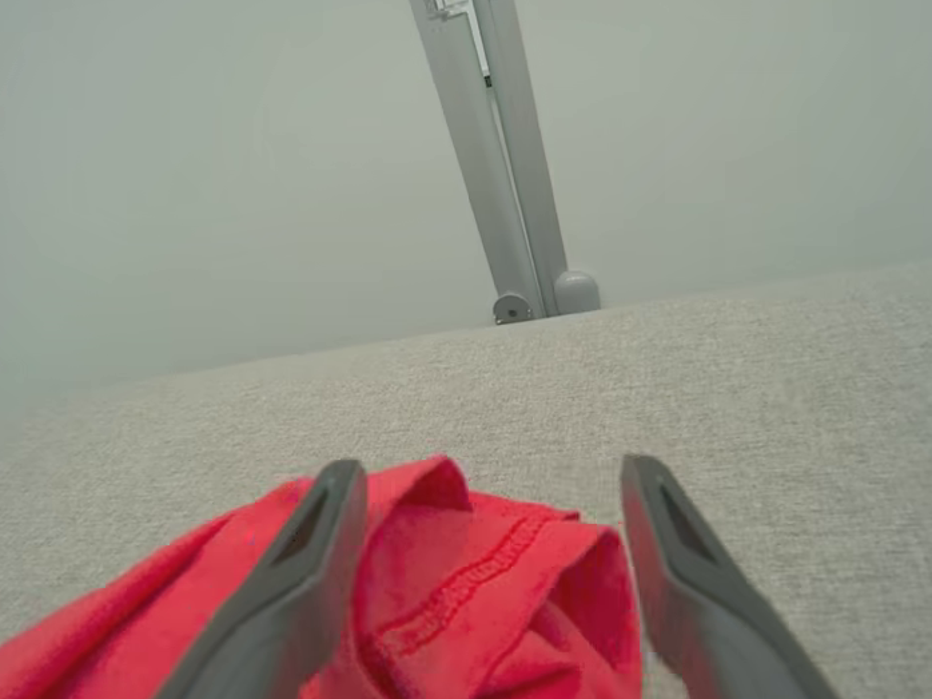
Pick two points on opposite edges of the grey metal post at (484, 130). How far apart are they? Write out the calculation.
True size ≈ 7.2 cm
Edge pixels: (451, 140), (538, 116)
Size in pixels = √((538 − 451)² + (140 − 116)²) = 90 px
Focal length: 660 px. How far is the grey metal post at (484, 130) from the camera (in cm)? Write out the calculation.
Distance from the camera = focal length × true size ÷ size in pixels = 660 × 7.2 ÷ 90 = 52.8 cm
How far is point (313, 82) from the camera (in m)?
0.53
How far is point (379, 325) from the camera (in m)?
0.67
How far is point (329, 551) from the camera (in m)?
0.09
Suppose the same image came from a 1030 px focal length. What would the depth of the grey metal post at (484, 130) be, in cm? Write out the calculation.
Distance from the camera = focal length × true size ÷ size in pixels = 1030 × 7.2 ÷ 90 = 82.4 cm
